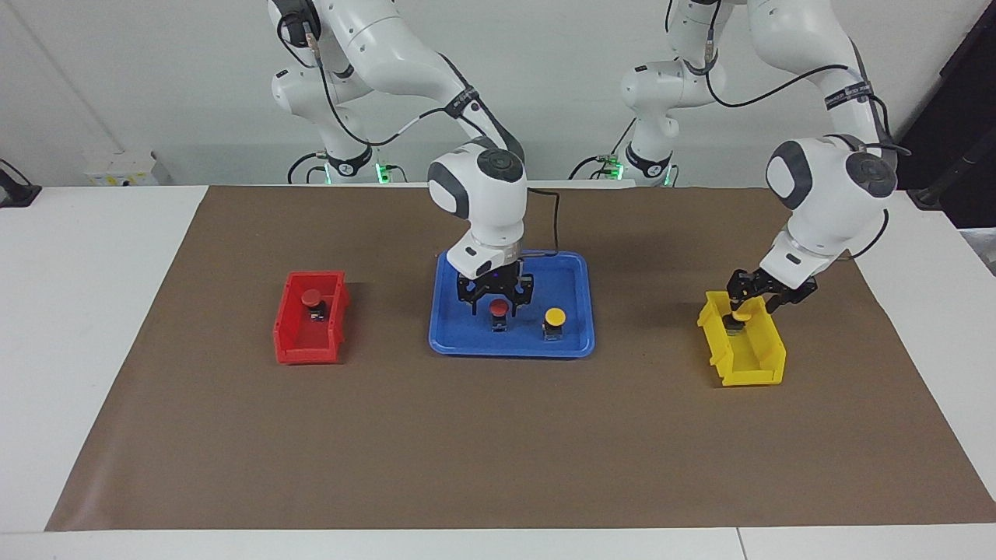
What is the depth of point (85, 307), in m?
1.009
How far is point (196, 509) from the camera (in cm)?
79.2
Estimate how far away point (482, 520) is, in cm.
78.7
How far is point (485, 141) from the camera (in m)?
0.792
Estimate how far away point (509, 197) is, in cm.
69.9
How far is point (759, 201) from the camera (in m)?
1.236
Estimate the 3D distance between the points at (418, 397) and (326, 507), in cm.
23.5
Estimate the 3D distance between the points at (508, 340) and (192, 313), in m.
0.667
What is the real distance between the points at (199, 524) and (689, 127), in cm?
191.8
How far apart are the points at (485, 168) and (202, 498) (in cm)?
72.3
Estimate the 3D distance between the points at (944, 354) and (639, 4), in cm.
122.6
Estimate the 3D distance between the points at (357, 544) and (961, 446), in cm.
109.5
